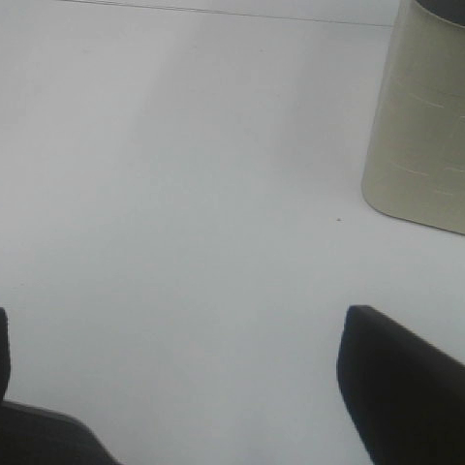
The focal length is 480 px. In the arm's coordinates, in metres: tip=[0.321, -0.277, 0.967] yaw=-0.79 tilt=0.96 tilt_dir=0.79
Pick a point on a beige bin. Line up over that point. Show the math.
Beige bin: pixel (430, 126)
Going straight down, the gripper lands: below the image
Offset right in the image ≈ 0.193 m
Offset up in the image ≈ 0.214 m
Image right, in the arm's axes = (cos(yaw), sin(yaw)) = (cos(-0.79), sin(-0.79)) = (0.704, -0.710)
Image up, in the arm's axes = (-sin(yaw), cos(yaw)) = (0.710, 0.704)
Move = offset right · image right + offset up · image up = 0.193 · (0.704, -0.710) + 0.214 · (0.710, 0.704) = (0.288, 0.014) m
New position = tip + move = (0.321, -0.277) + (0.288, 0.014) = (0.609, -0.263) m
Length of the move = √(0.288² + 0.014²) = 0.288 m
Already lined up (within 0.02 m)? 0.288 ≥ 0.02, so no
